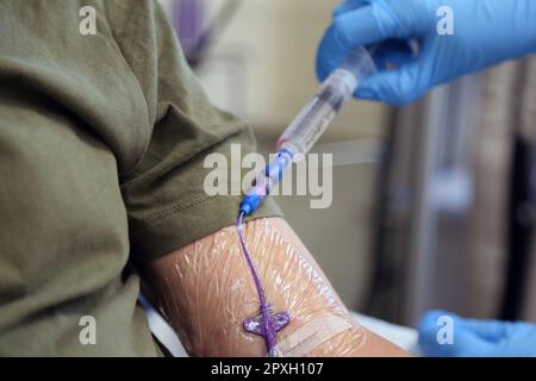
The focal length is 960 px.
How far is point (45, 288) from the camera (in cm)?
46.3
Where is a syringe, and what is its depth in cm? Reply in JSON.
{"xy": [310, 124], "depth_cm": 60.2}
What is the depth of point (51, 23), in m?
0.501
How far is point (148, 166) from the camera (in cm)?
53.0
